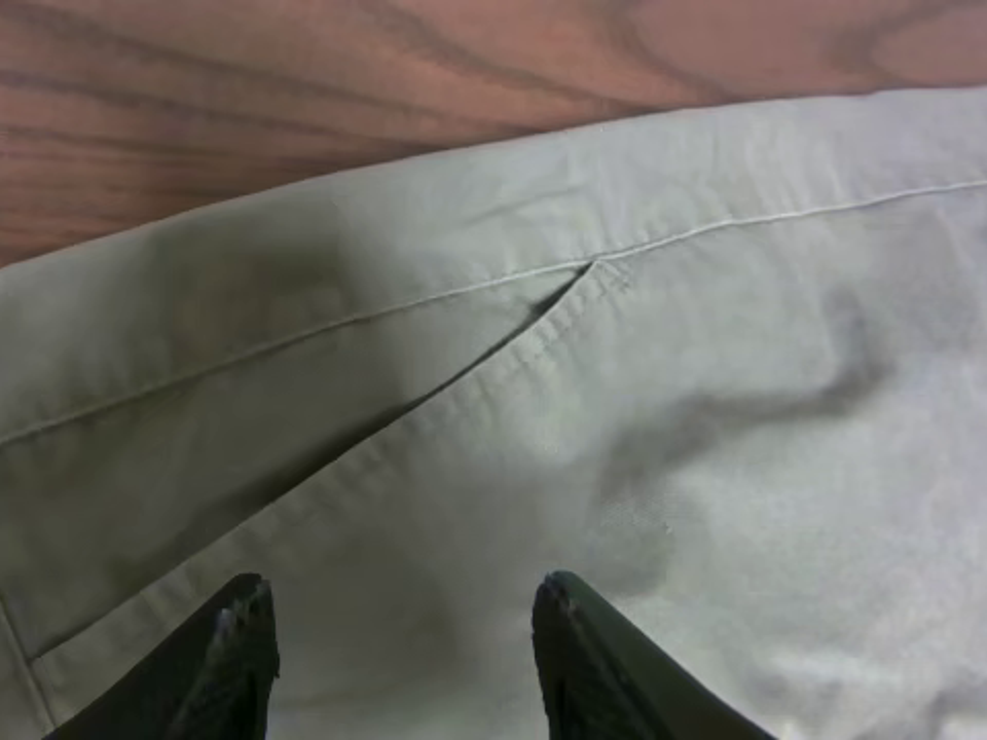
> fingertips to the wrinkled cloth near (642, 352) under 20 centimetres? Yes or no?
yes
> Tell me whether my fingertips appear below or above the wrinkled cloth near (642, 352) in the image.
below
